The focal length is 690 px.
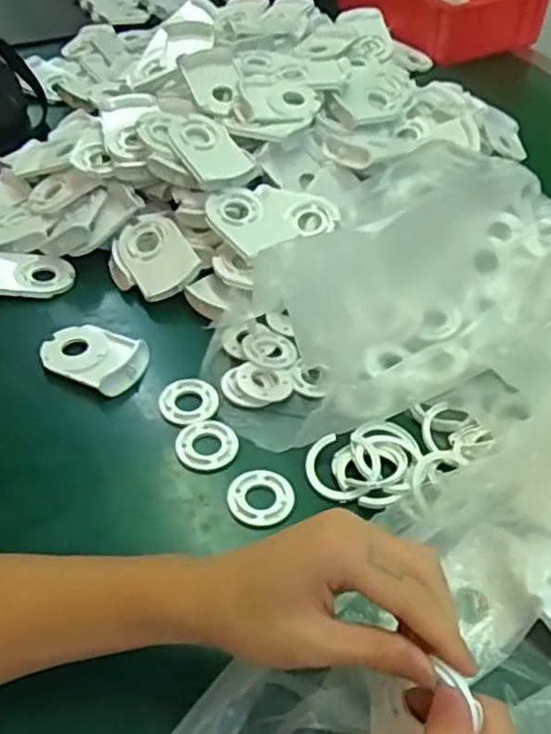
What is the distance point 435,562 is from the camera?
1.040 feet

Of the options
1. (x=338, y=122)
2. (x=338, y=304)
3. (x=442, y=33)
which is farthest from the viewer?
(x=442, y=33)

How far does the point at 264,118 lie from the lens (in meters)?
0.677

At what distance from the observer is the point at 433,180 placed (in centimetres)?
64.3

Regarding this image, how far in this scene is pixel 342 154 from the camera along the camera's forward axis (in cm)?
65.9

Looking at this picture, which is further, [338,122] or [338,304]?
[338,122]

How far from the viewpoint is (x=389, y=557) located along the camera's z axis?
30.7 centimetres

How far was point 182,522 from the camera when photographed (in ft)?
1.485

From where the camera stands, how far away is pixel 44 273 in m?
0.639

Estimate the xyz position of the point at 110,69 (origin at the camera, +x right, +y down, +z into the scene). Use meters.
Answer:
(-0.217, -0.389, 0.926)

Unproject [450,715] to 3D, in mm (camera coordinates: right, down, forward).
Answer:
(74, 148, 288)

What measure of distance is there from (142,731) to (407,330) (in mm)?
352

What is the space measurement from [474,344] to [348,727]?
0.314 metres

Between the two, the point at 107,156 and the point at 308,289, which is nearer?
the point at 308,289

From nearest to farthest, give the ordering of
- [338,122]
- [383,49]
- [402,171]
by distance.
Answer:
[402,171]
[338,122]
[383,49]

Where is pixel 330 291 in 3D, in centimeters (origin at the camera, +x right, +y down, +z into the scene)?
(4.6, -6.3, 58.8)

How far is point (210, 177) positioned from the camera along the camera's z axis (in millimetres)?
628

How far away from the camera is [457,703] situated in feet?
0.953

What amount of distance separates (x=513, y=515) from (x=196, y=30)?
68.4 cm

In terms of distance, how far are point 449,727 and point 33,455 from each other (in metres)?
0.329

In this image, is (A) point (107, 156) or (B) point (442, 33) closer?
(A) point (107, 156)

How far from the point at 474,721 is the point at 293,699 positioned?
10.4 centimetres

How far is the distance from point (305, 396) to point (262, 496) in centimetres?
9.9
